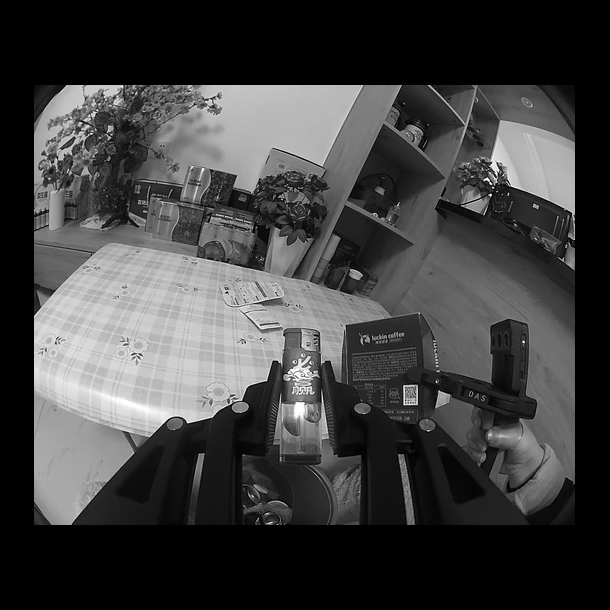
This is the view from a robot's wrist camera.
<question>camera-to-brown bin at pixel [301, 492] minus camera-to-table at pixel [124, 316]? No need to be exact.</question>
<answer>around 0.08 m</answer>
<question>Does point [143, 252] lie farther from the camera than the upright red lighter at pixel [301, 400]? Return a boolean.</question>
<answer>true</answer>
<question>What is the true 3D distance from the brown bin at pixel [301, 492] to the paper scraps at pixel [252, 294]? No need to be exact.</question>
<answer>around 0.56 m</answer>
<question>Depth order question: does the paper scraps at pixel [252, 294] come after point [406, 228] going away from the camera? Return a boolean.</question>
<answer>false</answer>
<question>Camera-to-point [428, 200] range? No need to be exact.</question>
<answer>around 0.82 m</answer>
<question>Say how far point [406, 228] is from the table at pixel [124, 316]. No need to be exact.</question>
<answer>around 1.13 m</answer>
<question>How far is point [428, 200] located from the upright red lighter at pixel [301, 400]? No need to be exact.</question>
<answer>around 1.07 m</answer>
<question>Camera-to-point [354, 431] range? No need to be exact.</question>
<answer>around 0.07 m</answer>
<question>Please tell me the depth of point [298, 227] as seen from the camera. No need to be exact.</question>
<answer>around 0.74 m</answer>
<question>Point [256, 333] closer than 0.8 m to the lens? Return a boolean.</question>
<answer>true</answer>
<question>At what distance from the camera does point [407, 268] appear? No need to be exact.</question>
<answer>around 0.95 m</answer>
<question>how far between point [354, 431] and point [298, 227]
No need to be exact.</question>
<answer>around 0.74 m</answer>
